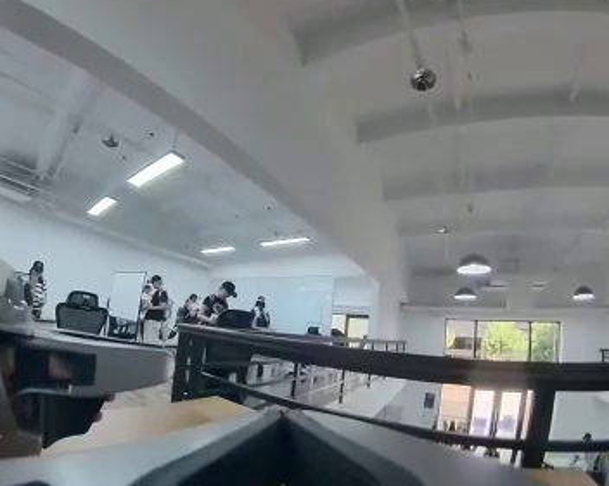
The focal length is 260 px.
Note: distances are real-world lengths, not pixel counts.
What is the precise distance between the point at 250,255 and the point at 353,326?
2.564 m

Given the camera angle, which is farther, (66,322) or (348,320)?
(348,320)

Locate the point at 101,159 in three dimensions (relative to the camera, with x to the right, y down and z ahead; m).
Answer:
(-3.222, -1.445, 3.521)

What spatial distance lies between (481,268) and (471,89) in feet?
7.880

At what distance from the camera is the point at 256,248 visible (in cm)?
547.0

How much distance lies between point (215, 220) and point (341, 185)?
3390mm

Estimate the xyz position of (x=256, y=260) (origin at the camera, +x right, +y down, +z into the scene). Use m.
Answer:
(-0.988, 0.349, 5.391)

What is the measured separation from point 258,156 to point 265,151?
0.331ft

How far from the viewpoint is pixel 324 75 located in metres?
2.669

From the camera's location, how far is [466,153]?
11.139ft

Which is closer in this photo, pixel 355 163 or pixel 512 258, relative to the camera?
pixel 355 163

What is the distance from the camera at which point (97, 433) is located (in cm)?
37.8

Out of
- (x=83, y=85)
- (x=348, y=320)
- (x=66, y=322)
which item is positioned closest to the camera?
(x=66, y=322)

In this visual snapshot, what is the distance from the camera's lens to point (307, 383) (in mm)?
2643

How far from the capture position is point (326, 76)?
2693 millimetres

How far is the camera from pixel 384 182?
4357 millimetres

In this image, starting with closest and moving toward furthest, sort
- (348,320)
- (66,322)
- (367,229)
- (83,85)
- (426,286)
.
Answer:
(66,322) → (83,85) → (367,229) → (348,320) → (426,286)

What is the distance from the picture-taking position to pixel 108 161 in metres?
3.576

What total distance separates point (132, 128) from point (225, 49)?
2.333 metres

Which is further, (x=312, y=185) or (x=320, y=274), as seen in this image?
(x=320, y=274)

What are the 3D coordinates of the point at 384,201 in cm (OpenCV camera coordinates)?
(134.4, -70.9, 436.5)

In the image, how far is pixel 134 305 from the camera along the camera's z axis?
3.647 m

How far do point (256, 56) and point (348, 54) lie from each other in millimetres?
1079
